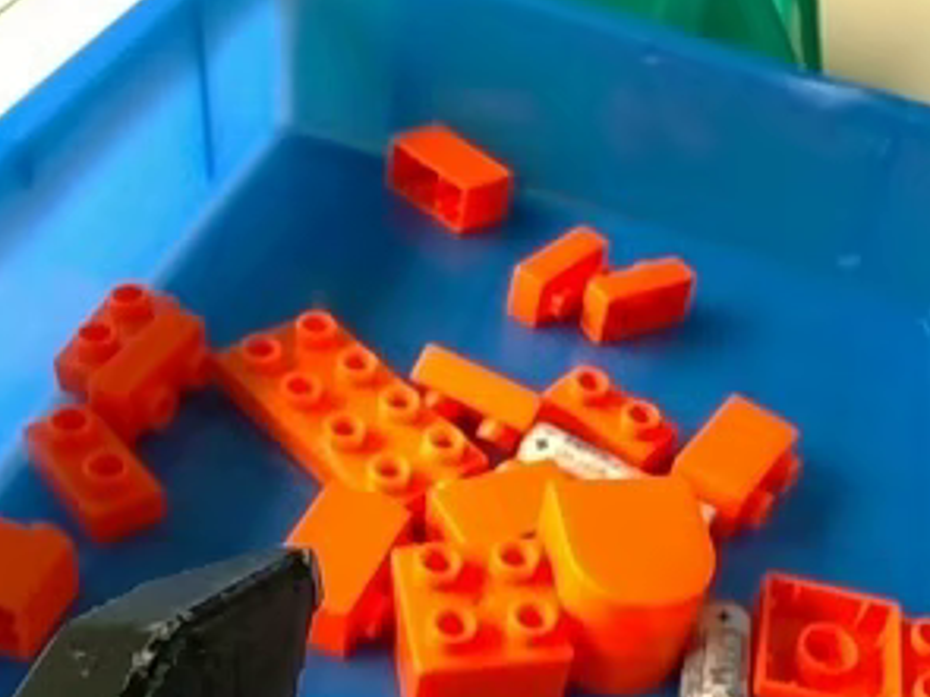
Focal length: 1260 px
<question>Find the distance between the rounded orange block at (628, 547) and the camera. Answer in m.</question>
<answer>0.235 m.</answer>
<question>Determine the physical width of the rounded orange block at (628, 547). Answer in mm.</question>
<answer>28 mm.</answer>
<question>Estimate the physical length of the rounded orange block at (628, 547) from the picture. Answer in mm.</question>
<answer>41 mm.</answer>
